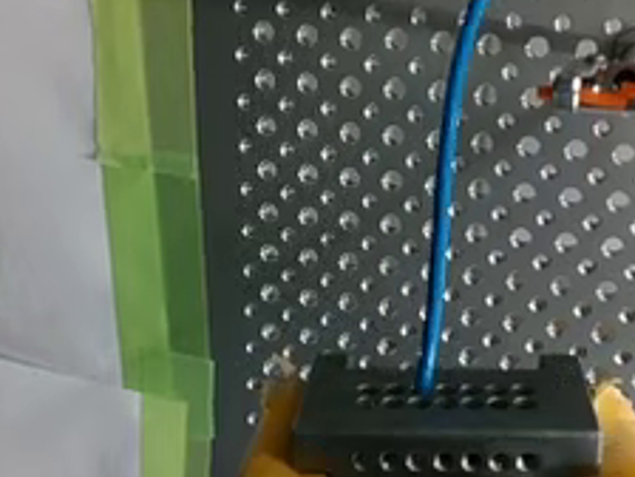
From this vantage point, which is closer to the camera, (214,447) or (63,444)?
(214,447)

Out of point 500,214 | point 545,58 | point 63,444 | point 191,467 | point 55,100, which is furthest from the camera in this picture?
point 63,444

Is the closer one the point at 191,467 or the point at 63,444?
the point at 191,467

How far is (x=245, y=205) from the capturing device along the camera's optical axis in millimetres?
413

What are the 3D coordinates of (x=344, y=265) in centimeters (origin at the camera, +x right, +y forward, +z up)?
(1.3, 40.4, -1.3)

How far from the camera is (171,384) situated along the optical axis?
0.455 meters

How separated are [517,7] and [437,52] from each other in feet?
0.123

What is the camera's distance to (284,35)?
15.17 inches

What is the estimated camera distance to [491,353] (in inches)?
15.28

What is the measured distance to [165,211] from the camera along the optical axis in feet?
1.409

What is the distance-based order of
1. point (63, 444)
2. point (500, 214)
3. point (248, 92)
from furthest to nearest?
1. point (63, 444)
2. point (248, 92)
3. point (500, 214)

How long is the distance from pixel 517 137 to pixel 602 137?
0.117 ft

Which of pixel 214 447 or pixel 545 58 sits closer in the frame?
pixel 545 58

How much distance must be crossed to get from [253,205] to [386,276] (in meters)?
0.071

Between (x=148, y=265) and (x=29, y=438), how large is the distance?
143 mm

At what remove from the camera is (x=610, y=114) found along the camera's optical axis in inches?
13.49

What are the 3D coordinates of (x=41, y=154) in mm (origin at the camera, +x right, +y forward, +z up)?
(-134, 447, 40)

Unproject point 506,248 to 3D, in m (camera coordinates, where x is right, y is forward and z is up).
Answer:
(0.083, 0.373, -0.004)

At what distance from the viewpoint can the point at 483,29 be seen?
0.354 metres

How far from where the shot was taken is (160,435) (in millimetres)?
467

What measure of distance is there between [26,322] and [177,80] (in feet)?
0.536

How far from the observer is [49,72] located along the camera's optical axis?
0.433m
